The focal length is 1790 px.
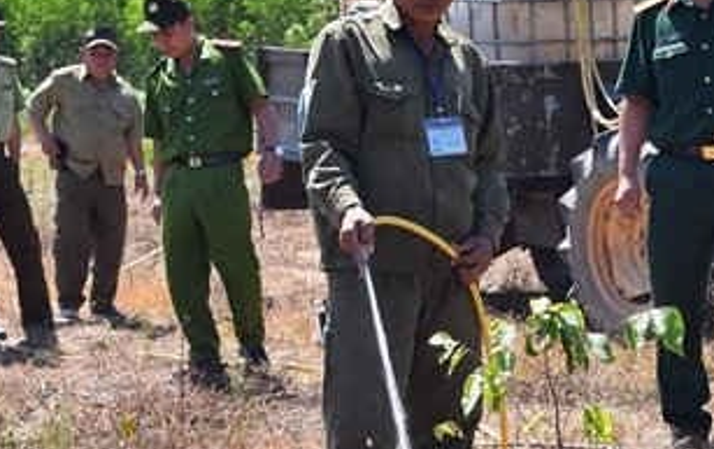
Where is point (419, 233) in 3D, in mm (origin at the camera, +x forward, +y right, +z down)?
(4644, 163, 24)

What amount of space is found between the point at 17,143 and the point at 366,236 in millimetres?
5931

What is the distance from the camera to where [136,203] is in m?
18.1

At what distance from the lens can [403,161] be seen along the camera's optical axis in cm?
475

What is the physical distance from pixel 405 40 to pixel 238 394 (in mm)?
3107

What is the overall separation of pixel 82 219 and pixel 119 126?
0.60m

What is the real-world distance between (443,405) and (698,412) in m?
1.47

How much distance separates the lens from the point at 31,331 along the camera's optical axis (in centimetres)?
995

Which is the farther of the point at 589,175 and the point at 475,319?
the point at 589,175

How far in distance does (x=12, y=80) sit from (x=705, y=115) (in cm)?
508

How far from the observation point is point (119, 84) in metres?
10.8

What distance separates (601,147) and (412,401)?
11.5 feet

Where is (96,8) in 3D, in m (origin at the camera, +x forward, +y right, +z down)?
(47.94, -6.79, -5.65)

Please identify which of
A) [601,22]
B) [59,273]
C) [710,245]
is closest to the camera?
[710,245]

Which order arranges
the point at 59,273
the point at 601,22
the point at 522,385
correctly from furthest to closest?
the point at 59,273, the point at 601,22, the point at 522,385

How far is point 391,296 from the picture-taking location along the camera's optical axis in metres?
4.76

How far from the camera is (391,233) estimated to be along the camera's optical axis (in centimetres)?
471

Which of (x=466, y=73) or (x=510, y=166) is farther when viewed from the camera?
(x=510, y=166)

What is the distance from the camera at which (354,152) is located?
477 cm

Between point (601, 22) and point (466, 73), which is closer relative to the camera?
point (466, 73)

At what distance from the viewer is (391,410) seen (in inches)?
184

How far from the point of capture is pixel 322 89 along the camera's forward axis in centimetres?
471

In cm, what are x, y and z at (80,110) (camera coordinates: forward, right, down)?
(1072, -162, -67)
